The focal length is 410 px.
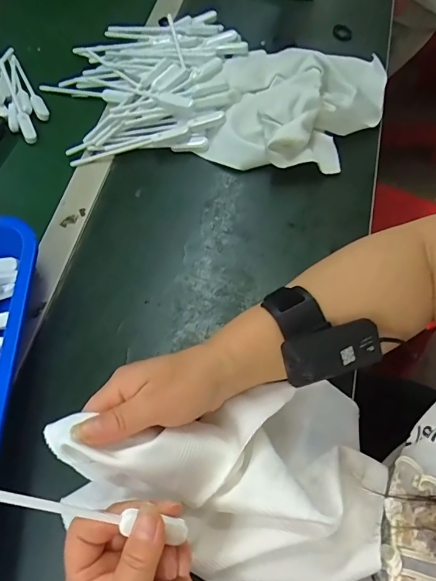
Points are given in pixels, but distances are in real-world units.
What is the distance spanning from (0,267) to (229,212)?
24.3 centimetres

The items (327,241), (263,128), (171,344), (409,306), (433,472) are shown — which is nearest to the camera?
(433,472)

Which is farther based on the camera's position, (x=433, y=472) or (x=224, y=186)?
(x=224, y=186)

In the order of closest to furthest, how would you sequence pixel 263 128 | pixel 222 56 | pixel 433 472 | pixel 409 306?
pixel 433 472
pixel 409 306
pixel 263 128
pixel 222 56

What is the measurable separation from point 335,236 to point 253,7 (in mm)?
407

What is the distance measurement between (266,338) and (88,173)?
31.2cm

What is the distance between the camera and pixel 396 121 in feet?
3.896

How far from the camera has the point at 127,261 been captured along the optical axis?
432 millimetres

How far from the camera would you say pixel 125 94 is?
1.690 ft

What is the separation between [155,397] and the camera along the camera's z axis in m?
0.273

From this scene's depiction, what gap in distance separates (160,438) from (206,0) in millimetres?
650

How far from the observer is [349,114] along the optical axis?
1.527 ft

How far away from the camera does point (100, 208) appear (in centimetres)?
45.8

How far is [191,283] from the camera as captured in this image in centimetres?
41.1

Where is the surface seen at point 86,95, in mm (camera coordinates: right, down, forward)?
(-171, -253, 547)

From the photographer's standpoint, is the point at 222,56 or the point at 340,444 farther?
the point at 222,56

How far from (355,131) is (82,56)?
37.0cm

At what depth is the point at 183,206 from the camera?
1.497 ft

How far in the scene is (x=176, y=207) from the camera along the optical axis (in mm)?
458

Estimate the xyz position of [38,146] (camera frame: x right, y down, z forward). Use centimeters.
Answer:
(-22.7, -18.2, 53.0)

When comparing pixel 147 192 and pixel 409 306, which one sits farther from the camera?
pixel 147 192

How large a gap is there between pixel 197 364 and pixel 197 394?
0.021 m

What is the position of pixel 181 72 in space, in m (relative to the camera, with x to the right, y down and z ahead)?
(-0.045, -0.267, 0.520)
